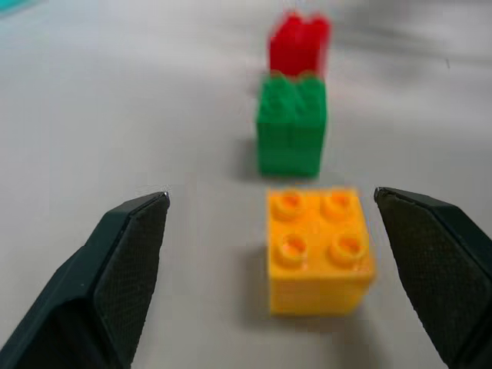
(1) In the real world, how long is the orange cube near [321, 264]?
Solution: 1.7 inches
(2) How about the orange cube near [321, 264], does it exceed 1.9 inches across? Return a boolean.
Solution: false
(3) Could you estimate how far the orange cube near [321, 264] is from the camera?
Solution: 3.4 inches
